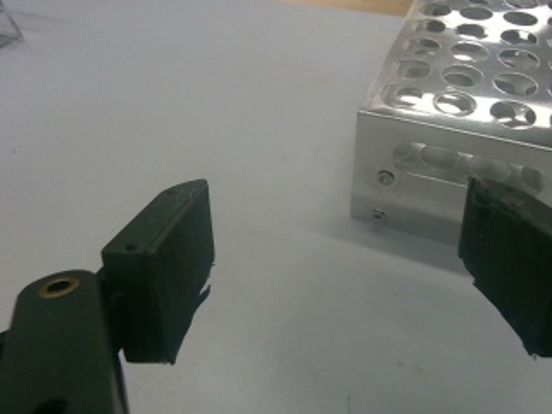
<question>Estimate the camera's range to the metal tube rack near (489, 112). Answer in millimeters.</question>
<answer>149 mm</answer>
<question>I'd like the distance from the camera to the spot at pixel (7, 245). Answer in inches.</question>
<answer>9.0 in</answer>
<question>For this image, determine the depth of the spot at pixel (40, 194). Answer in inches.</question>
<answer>10.0 in</answer>
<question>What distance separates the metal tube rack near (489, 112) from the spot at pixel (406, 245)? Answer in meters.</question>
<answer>0.079 m</answer>
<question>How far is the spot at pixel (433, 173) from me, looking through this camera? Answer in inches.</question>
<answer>6.4 in</answer>
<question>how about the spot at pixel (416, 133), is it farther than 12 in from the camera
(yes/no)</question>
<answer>no</answer>
